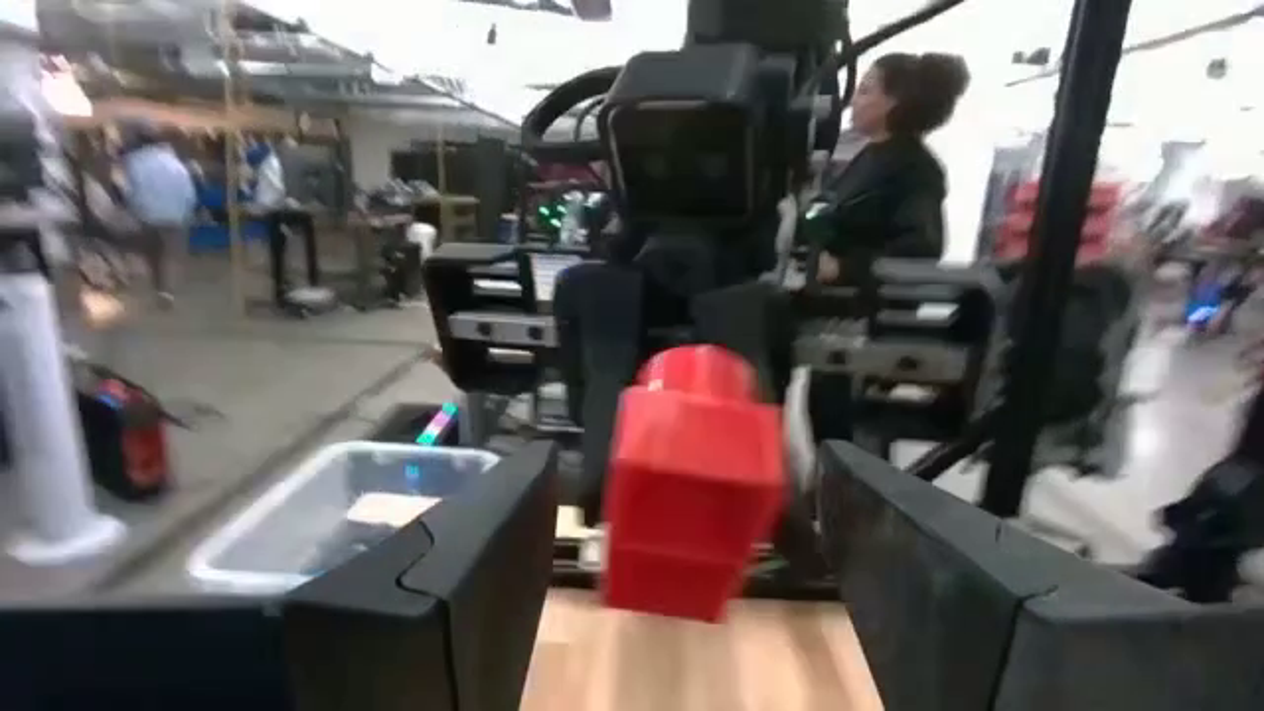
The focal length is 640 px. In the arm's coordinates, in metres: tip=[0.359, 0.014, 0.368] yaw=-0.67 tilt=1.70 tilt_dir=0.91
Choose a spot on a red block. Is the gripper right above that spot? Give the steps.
Red block: at (686, 480)
Going straight down, the gripper lands at: (695, 475)
Offset right in the picture ≈ -0.002 m
Offset up in the picture ≈ 0.000 m
Picture right, in the arm's axes = (cos(yaw), sin(yaw)) = (cos(-0.67), sin(-0.67)) = (0.784, -0.621)
Picture up, in the arm's axes = (-sin(yaw), cos(yaw)) = (0.621, 0.784)
Move = offset right × picture right + offset up × picture up = -0.002 × (0.784, -0.621) + 0.000 × (0.621, 0.784) = (-0.002, 0.001) m
Target = tip + move = (0.359, 0.014) + (-0.002, 0.001) = (0.357, 0.015) m
Distance to move = √((-0.002)² + 0.001²) = 0.002 m
Lined up (within 0.02 m)? 0.002 < 0.02, so yes
